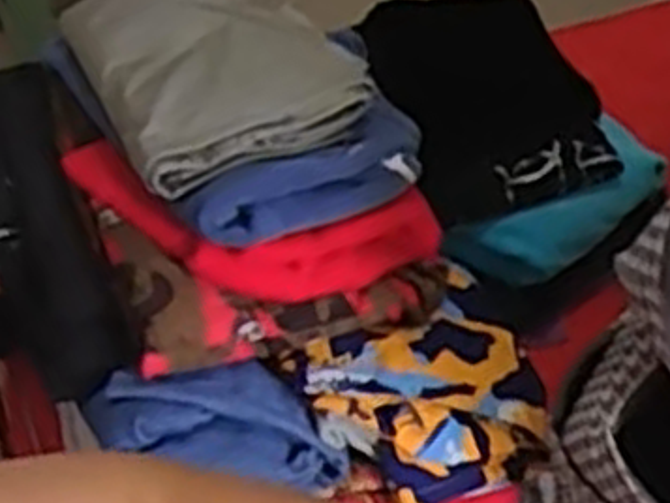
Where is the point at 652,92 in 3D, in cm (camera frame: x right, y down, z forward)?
(42.3, -21.2, 171.5)

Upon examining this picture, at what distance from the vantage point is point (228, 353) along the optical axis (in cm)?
121.9

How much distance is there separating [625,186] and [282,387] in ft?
1.586

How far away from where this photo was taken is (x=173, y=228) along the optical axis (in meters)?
1.223

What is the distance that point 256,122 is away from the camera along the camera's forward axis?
48.45 inches

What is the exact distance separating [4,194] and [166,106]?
263 millimetres

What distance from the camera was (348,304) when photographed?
1.266 m

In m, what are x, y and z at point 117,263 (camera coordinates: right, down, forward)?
(-0.212, 0.011, 1.248)

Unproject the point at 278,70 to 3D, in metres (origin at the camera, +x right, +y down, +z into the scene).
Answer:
(-0.056, -0.181, 1.274)

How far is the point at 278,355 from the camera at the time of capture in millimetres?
1233

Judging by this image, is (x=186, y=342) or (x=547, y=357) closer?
(x=186, y=342)

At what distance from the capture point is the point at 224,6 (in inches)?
52.96

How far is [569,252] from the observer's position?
1.414 m

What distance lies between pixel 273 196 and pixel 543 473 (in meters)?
0.397

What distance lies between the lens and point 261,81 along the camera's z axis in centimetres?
126.0

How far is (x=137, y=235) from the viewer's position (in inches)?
49.32

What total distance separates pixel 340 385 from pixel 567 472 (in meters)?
0.223

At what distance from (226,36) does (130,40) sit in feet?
0.322

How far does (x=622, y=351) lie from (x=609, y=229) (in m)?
0.285

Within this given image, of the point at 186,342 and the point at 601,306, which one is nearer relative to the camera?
the point at 186,342
